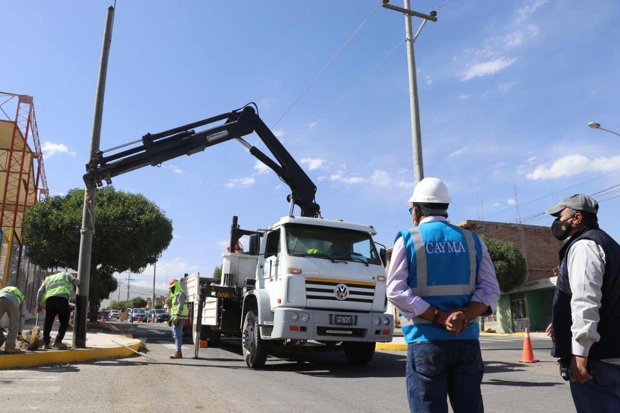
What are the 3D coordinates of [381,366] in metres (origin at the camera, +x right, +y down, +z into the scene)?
(1.35, 3.02, 9.53)

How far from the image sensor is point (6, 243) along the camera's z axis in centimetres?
2112

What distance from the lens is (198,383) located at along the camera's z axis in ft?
23.6

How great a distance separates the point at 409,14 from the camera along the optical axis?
13805 mm

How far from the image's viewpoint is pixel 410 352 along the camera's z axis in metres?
2.76

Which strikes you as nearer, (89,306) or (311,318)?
(311,318)

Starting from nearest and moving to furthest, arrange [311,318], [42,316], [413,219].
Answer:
1. [413,219]
2. [311,318]
3. [42,316]

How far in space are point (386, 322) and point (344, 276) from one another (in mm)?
1160

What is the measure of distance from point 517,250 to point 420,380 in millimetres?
28448

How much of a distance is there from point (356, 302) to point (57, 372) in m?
4.90

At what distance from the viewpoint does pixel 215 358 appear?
10938 millimetres

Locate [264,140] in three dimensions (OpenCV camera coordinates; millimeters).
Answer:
(-1169, -1683, 12938)

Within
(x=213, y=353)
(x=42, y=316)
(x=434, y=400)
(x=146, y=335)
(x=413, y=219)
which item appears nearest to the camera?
(x=434, y=400)

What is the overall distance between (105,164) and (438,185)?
9.79 meters

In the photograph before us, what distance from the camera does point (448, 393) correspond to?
107 inches

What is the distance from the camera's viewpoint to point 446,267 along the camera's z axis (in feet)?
9.18

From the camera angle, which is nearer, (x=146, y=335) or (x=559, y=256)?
(x=559, y=256)

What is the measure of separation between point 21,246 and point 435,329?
25.8 meters

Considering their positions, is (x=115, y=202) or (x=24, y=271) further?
(x=24, y=271)

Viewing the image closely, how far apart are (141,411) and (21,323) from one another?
205 inches

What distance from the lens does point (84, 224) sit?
10945mm

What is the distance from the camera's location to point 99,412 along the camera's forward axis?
5137 millimetres

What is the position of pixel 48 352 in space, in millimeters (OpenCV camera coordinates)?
(-4644, 2591, 9000)
